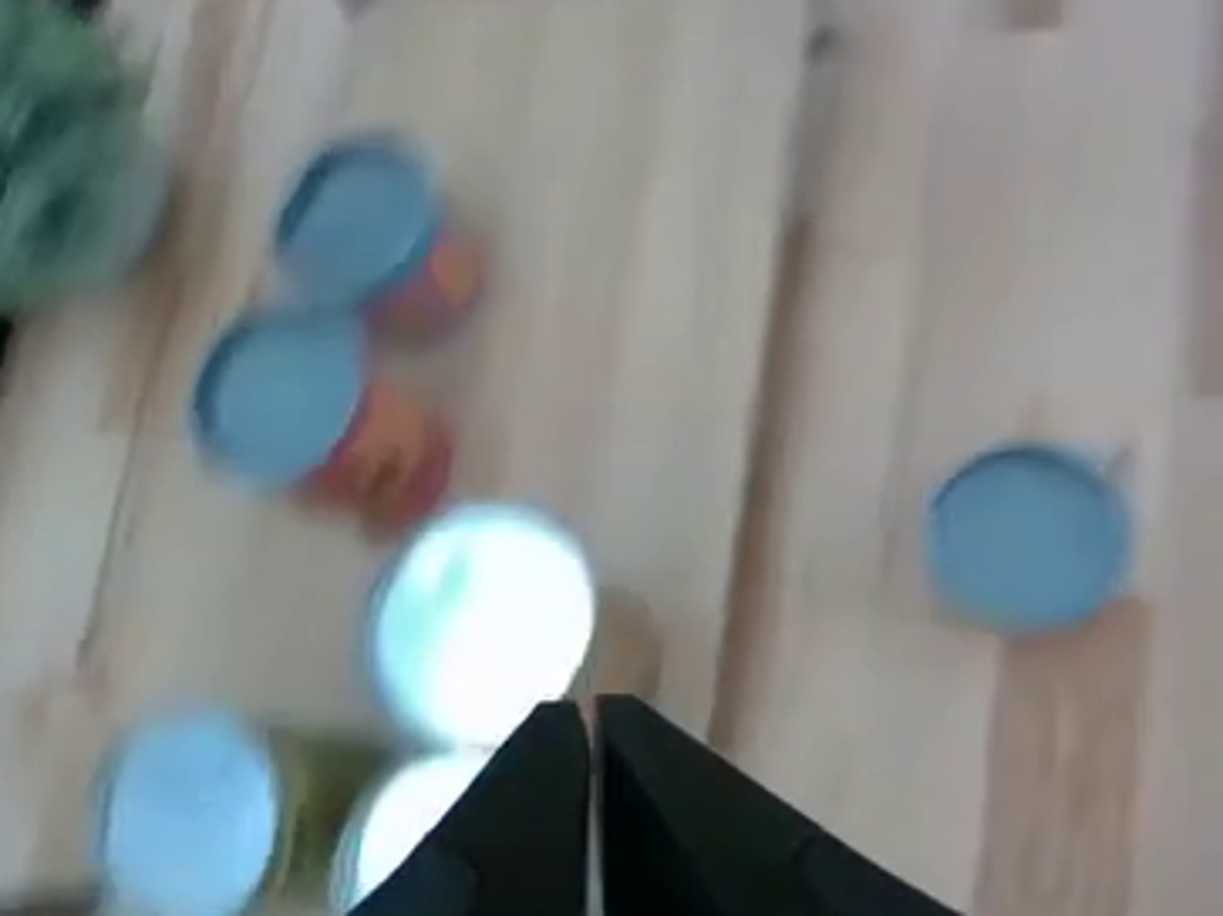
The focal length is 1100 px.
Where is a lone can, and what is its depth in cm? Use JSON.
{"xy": [1036, 543], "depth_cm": 37.1}
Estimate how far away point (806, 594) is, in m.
0.42
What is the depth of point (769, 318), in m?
0.40
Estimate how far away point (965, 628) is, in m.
0.40
